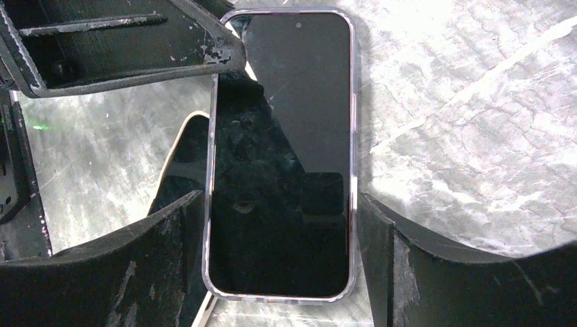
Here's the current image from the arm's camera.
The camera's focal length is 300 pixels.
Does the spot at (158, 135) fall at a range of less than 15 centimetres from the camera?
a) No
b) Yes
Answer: a)
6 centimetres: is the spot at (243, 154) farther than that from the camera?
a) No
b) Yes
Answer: b)
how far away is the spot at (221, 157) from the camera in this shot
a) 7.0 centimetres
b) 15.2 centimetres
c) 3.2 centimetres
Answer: b)
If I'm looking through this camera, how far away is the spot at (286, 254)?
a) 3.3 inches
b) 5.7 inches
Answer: b)
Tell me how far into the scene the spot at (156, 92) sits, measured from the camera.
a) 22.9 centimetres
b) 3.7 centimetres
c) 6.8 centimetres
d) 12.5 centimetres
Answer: a)
